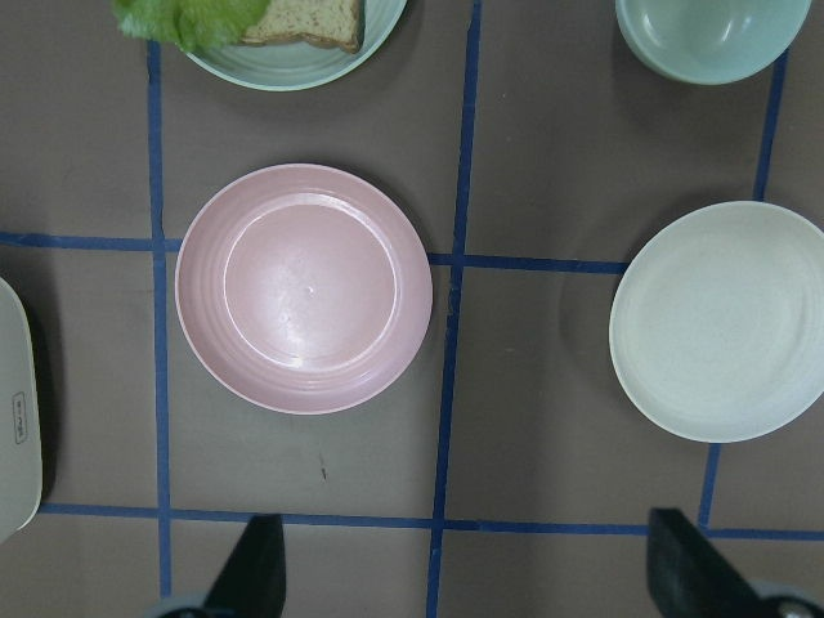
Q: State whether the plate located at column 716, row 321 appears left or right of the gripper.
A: Right, judging by the image.
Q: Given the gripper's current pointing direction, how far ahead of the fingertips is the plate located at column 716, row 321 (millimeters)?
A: About 347 mm, forward only.
